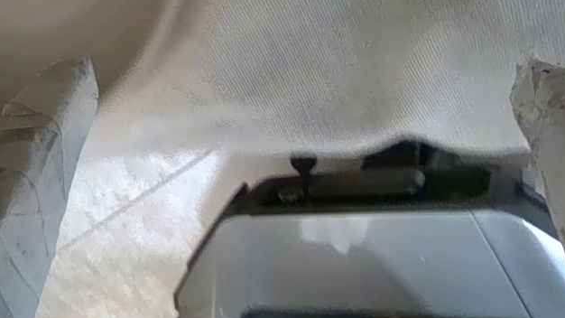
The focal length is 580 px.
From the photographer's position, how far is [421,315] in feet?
1.52

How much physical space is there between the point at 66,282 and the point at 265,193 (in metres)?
0.69

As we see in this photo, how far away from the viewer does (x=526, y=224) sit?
39.9cm

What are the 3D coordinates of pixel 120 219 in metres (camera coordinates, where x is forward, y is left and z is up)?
(0.925, 0.258, -0.094)

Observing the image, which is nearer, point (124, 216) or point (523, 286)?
point (523, 286)

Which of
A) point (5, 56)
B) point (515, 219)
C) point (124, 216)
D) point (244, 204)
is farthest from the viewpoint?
point (124, 216)

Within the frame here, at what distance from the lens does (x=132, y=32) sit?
166mm

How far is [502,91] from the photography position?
14.1 cm

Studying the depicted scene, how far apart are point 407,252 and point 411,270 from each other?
16 millimetres

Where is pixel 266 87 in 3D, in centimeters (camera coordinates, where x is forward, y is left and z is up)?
(15.9, 0.4, 2.0)

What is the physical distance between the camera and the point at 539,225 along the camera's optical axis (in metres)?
0.40

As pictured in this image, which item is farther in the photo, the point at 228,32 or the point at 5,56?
the point at 5,56

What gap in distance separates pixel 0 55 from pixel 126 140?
0.05 meters

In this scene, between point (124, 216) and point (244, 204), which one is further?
point (124, 216)

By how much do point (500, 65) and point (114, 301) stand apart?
996 millimetres

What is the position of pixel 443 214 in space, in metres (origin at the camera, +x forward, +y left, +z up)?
(0.419, -0.115, -0.039)

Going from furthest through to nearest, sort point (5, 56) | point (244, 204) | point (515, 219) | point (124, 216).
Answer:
point (124, 216), point (244, 204), point (515, 219), point (5, 56)

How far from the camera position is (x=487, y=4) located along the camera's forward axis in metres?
0.12

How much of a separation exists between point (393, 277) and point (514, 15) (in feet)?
1.18

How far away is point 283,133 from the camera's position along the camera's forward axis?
168mm

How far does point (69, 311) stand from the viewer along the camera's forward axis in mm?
1099

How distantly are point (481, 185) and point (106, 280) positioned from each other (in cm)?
76.0

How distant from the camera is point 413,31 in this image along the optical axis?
0.13 meters
